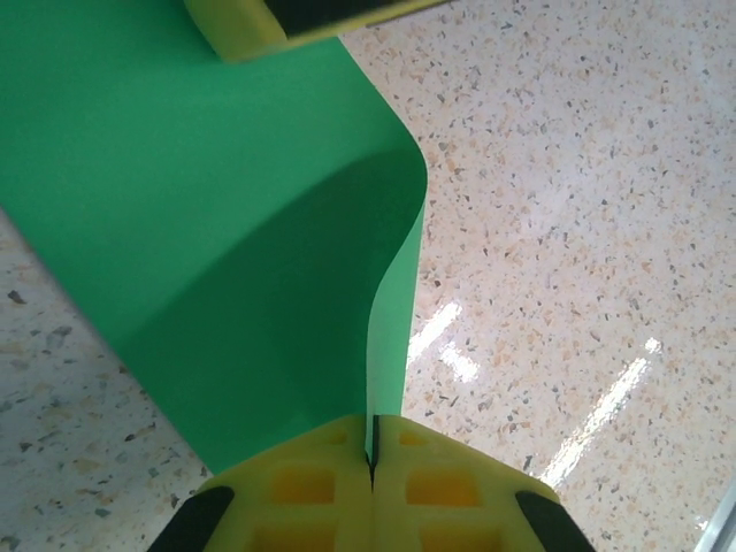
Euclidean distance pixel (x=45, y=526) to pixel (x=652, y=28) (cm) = 27.1
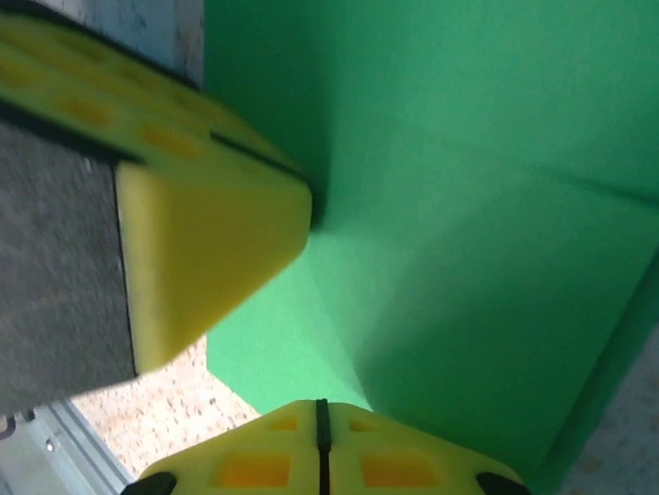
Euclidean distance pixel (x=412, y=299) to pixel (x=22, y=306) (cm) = 6.2
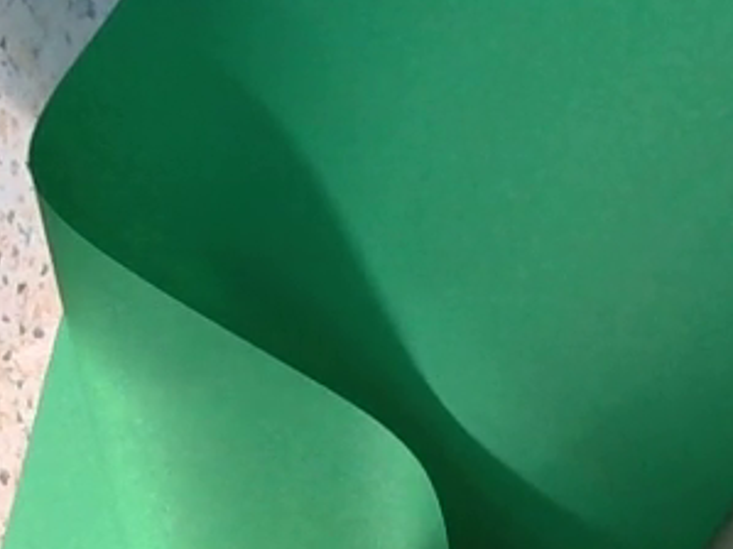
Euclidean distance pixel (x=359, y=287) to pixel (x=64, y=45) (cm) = 6.9
